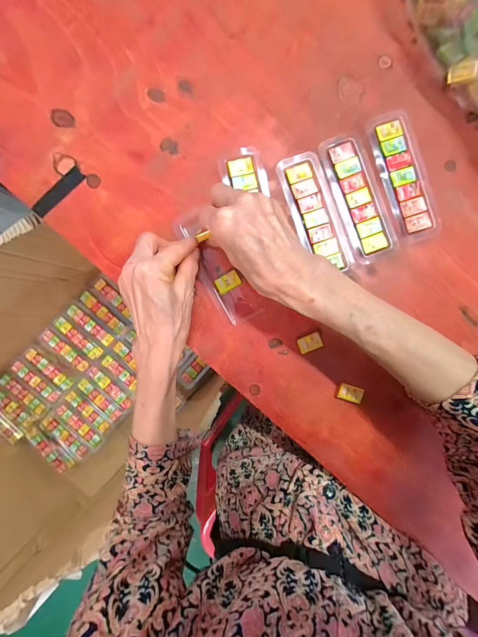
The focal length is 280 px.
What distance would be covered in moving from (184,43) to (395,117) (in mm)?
242

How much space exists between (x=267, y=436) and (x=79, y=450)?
0.495m

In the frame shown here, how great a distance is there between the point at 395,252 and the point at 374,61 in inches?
8.27

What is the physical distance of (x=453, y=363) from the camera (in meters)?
0.212

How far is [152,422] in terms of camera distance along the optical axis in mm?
278

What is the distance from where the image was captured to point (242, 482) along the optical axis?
0.372 metres

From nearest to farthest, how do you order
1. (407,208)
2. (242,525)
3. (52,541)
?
(407,208) → (242,525) → (52,541)

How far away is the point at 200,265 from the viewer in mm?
308

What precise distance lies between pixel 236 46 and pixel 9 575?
0.849 metres

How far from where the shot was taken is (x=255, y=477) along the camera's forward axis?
0.367m

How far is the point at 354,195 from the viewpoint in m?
0.303

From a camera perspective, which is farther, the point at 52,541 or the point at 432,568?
the point at 52,541

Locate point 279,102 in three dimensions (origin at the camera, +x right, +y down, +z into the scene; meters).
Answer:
(0.045, -0.238, 0.310)

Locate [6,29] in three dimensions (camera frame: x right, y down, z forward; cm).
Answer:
(-25.8, -32.0, 31.1)

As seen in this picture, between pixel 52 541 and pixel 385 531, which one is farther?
pixel 52 541

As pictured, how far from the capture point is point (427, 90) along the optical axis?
304 mm

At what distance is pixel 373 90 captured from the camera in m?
0.307

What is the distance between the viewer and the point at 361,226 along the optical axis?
0.994 feet

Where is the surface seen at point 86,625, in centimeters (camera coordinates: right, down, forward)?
(-10.7, 21.6, 19.8)

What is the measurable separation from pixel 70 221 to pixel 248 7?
305mm

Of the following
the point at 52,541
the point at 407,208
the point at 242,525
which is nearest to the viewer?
the point at 407,208

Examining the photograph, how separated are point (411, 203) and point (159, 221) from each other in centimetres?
27.4

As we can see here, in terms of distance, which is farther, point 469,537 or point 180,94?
point 180,94
